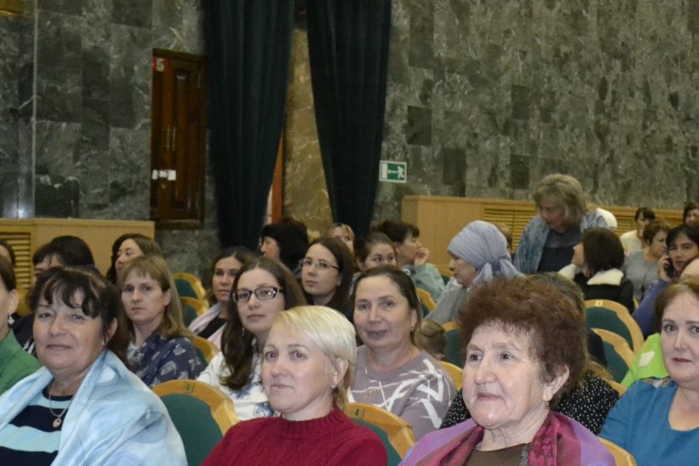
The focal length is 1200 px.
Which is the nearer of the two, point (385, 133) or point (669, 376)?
point (669, 376)

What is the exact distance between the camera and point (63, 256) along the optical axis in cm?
536

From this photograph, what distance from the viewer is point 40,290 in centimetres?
301

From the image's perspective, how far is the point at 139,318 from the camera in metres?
4.25

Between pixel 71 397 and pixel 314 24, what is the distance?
6.88 metres

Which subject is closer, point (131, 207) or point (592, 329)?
point (592, 329)

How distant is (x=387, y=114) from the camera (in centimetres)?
1016

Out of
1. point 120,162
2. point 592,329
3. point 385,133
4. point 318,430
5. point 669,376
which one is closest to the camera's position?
point 318,430

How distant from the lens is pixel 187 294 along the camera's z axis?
693cm

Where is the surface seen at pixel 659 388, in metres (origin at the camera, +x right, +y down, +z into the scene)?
(0.77, 0.39, 2.91)

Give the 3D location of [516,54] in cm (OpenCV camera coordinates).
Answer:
(159, -170, 1144)

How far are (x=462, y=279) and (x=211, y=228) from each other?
3706 mm

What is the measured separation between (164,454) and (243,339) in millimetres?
1132

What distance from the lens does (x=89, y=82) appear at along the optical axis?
8088 millimetres

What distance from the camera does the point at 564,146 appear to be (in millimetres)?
12150

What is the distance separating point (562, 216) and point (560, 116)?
226 inches

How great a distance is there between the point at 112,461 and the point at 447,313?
2.92 m

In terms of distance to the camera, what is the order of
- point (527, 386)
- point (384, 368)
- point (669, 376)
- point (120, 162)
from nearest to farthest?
point (527, 386), point (669, 376), point (384, 368), point (120, 162)

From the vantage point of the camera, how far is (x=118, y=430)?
2.81 metres

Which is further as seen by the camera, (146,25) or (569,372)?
(146,25)

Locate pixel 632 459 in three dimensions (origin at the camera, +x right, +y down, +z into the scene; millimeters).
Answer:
(548, 440, 2269)

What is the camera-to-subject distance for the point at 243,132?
9028mm

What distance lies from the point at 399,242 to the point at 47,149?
2363mm
